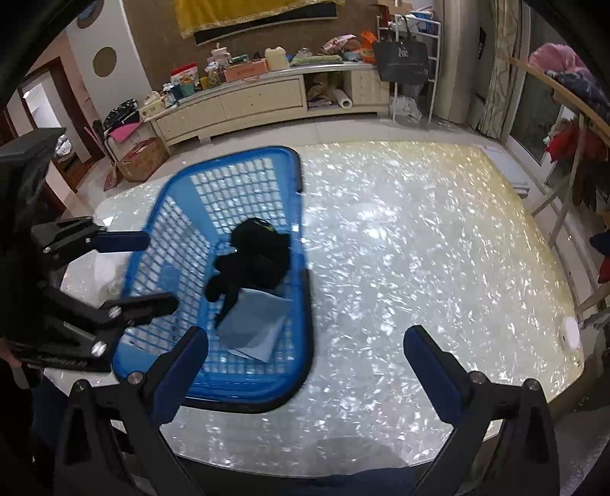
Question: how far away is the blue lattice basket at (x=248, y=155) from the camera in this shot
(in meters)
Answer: 0.247 meters

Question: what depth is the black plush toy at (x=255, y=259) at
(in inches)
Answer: 10.1 inches

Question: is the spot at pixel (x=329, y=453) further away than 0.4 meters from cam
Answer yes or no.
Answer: no

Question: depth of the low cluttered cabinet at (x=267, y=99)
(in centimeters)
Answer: 124.0 centimeters

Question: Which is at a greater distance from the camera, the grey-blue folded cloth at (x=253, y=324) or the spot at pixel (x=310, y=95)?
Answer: the spot at pixel (x=310, y=95)

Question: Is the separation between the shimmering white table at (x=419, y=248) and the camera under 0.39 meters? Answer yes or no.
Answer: yes

